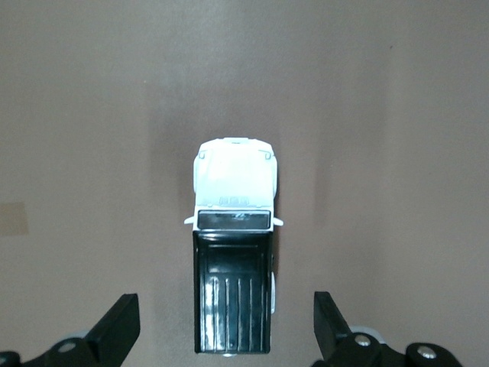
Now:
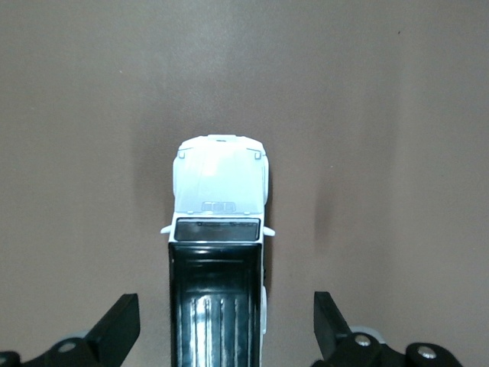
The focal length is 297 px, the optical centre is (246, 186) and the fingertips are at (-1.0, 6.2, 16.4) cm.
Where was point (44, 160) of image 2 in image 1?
[76, 160]
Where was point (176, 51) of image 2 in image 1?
[194, 63]
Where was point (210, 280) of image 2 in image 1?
[229, 263]
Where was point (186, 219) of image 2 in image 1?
[206, 211]
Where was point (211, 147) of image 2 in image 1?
[227, 149]
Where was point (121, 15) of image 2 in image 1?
[145, 32]
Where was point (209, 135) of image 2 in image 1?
[225, 138]
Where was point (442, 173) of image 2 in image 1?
[429, 172]
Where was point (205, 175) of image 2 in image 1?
[222, 173]
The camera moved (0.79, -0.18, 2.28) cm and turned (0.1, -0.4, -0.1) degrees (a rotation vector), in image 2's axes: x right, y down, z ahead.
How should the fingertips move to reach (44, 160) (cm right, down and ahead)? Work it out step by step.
Match in image 1: (76, 160)
Lens distortion: small
With the camera's turn undone = (76, 160) rotated by (-0.1, 0.4, 0.1) degrees = (79, 160)
Disparity in x = 79 − 44 = 35 px
Pixels from centre = 79 − 246 = -167 px
Depth = (focal length × move right − pixels from centre × move ahead) ÷ disparity = (297 × 0.79 − (-167) × 2.28) ÷ 35 = (234.63 − (-380.76)) ÷ 35 = 615.39 ÷ 35 = 17.6 cm
Right of the camera = (x − centre x) × depth ÷ focal length = (44 − 246) × 17.6 ÷ 297 = -12.0 cm
Down from the camera = (y − centre y) × depth ÷ focal length = (160 − 186) × 17.6 ÷ 297 = -1.5 cm
From the fingertips = (right, down, depth) − fingertips = (-12.0, -1.5, 17.6) − (-1.0, 6.2, 16.4) = (-11.0, -7.7, 1.2) cm
Would the fingertips close on that exact spot? no
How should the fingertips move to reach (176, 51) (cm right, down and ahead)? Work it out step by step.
Match in image 1: (194, 63)
Lens distortion: small
With the camera's turn undone = (194, 63) rotated by (-0.1, 0.4, 0.1) degrees = (196, 64)
Disparity in x = 196 − 176 = 20 px
Pixels from centre = 196 − 246 = -50 px
Depth = (focal length × move right − pixels from centre × move ahead) ÷ disparity = (297 × 0.79 − (-50) × 2.28) ÷ 20 = (234.63 − (-114)) ÷ 20 = 348.63 ÷ 20 = 17.4 cm
Right of the camera = (x − centre x) × depth ÷ focal length = (176 − 246) × 17.4 ÷ 297 = -4.1 cm
Down from the camera = (y − centre y) × depth ÷ focal length = (51 − 186) × 17.4 ÷ 297 = -7.9 cm
From the fingertips = (right, down, depth) − fingertips = (-4.1, -7.9, 17.4) − (-1.0, 6.2, 16.4) = (-3.1, -14.1, 1.0) cm
Would the fingertips close on that exact spot? no
